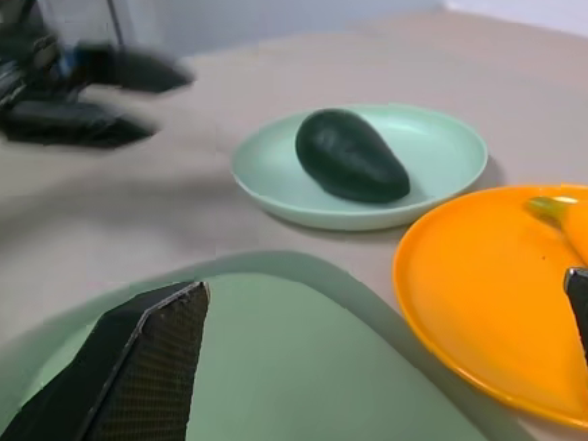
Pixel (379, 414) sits 0.222m from the camera.
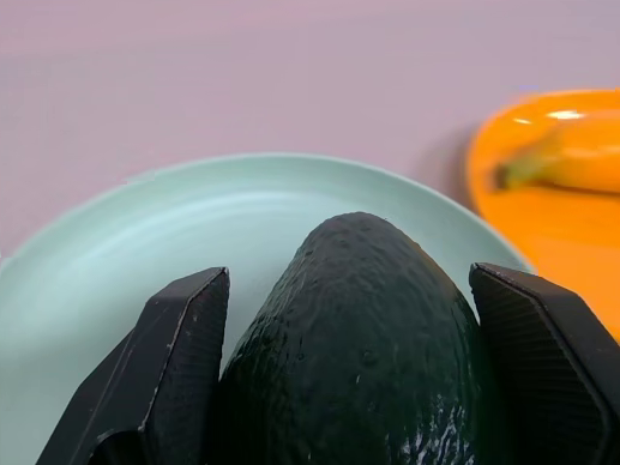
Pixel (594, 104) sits 0.262m from the camera.
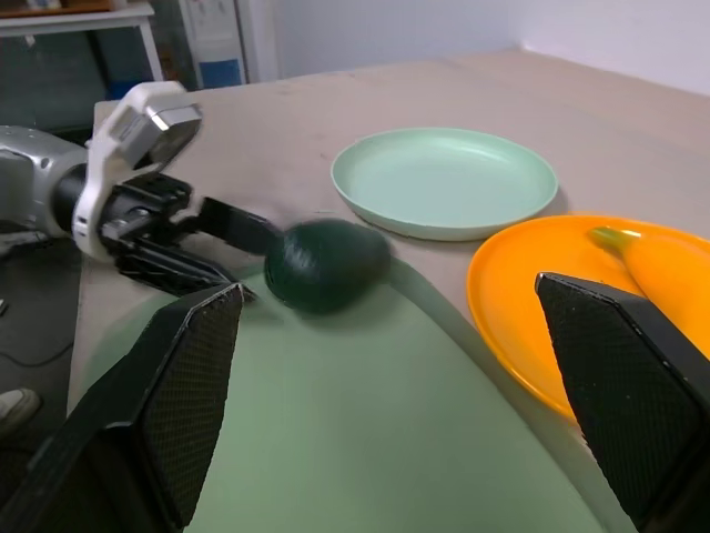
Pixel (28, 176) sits 0.273m from the camera.
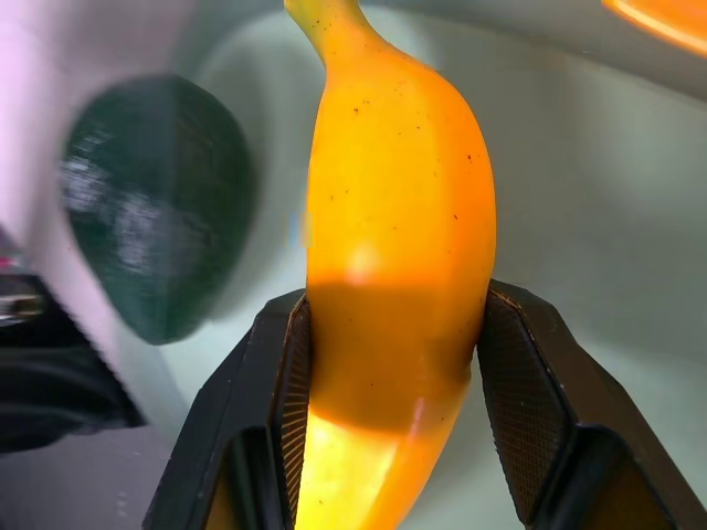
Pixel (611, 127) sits 0.100m from the camera.
